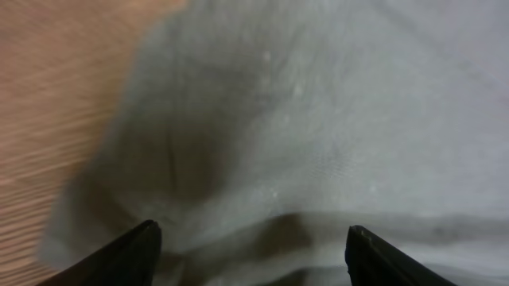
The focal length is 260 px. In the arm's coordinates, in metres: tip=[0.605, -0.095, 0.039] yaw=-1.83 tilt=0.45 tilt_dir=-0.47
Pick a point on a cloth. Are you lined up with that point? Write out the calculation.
Cloth: at (310, 123)
Going straight down, the gripper lands at: (245, 206)
Gap right in the image ≈ 0.034 m
Gap up in the image ≈ 0.044 m
Image right, in the arm's axes = (cos(yaw), sin(yaw)) = (cos(-1.83), sin(-1.83)) = (-0.256, -0.967)
Image up, in the arm's axes = (-sin(yaw), cos(yaw)) = (0.967, -0.256)
Move = gap right × image right + gap up × image up = 0.034 × (-0.256, -0.967) + 0.044 × (0.967, -0.256) = (0.034, -0.044) m
New position = tip + move = (0.605, -0.095) + (0.034, -0.044) = (0.639, -0.139) m
Length of the move = √(0.034² + (-0.044)²) = 0.056 m
Lined up (within 0.02 m)? 0.056 ≥ 0.02, so no
